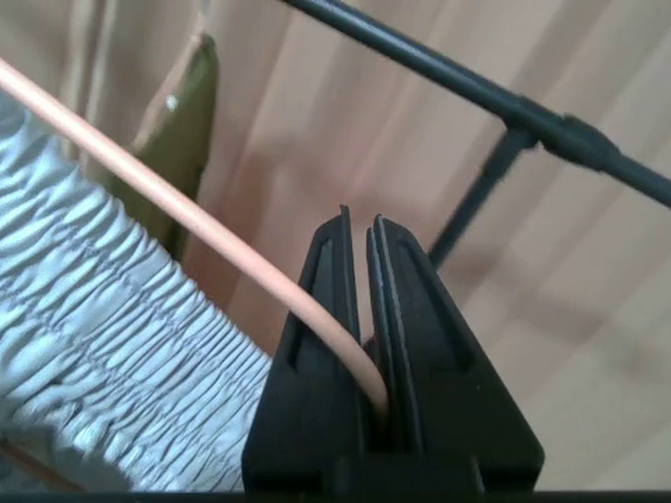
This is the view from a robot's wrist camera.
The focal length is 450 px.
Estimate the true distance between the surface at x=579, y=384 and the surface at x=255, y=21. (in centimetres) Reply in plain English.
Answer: Just about 85.4 centimeters.
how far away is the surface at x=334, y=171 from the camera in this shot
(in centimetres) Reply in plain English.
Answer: Roughly 74.3 centimeters.
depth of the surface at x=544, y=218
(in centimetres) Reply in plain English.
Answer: I'd estimate 70.4 centimeters.
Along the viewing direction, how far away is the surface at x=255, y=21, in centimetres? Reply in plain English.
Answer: Somewhere near 65.0 centimeters.
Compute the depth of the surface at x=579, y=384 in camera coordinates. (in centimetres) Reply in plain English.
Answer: Approximately 87.1 centimeters.
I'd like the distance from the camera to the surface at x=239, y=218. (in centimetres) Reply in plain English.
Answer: About 82.2 centimeters from the camera.
